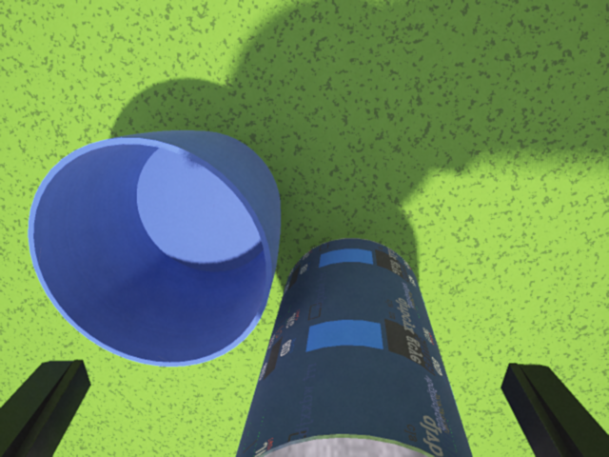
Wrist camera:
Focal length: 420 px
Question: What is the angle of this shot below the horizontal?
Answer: 68 degrees.

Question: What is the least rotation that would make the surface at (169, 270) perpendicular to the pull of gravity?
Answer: 81 degrees.

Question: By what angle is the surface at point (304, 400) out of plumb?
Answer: 0 degrees.

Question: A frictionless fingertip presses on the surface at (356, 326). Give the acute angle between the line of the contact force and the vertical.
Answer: 90 degrees.

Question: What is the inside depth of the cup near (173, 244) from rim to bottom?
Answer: 2.4 in.

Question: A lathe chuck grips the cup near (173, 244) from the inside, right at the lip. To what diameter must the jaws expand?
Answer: 3.1 in.

